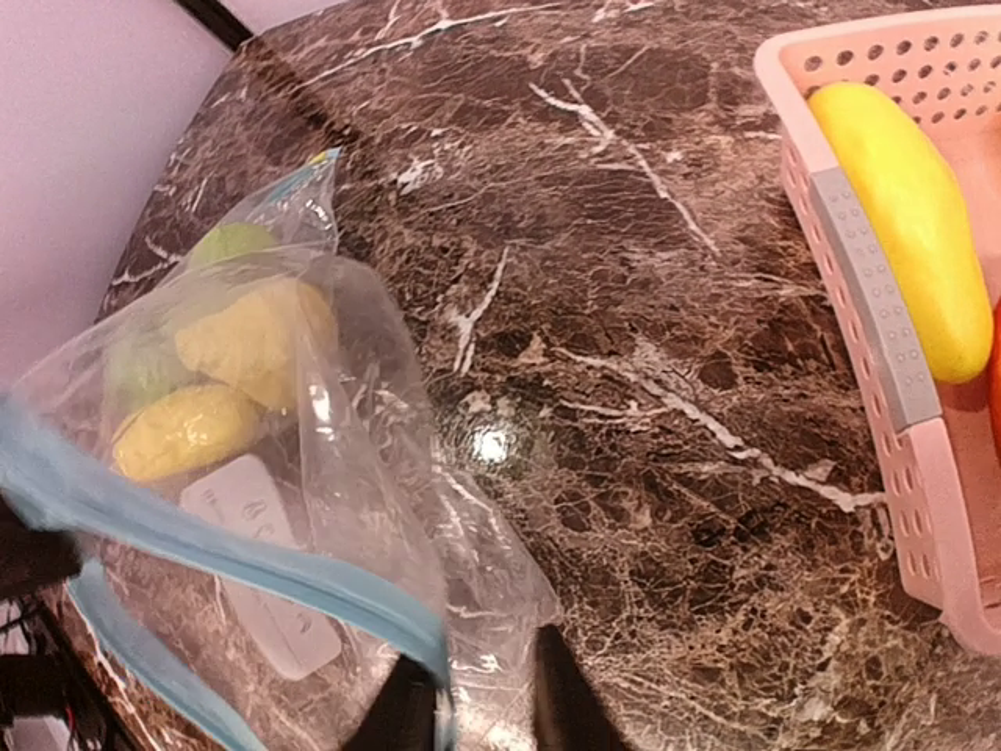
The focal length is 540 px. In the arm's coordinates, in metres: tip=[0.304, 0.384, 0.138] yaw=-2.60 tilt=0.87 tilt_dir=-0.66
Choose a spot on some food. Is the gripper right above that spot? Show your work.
Food: pixel (907, 219)
Where the gripper would land: (610, 601)
Offset right in the image: about 0.124 m
Offset up in the image: about 0.107 m
Image right, in the arm's axes = (cos(yaw), sin(yaw)) = (cos(-2.60), sin(-2.60)) = (-0.857, -0.516)
Image up, in the arm's axes = (-sin(yaw), cos(yaw)) = (0.516, -0.857)
Move = offset right * image right + offset up * image up = 0.124 * (-0.857, -0.516) + 0.107 * (0.516, -0.857) = (-0.051, -0.156) m
Target = tip + move = (0.304, 0.384) + (-0.051, -0.156) = (0.253, 0.228) m
Distance to move = sqrt((-0.051)^2 + (-0.156)^2) = 0.164 m
Lined up (within 0.02 m)? 0.164 >= 0.02, so no
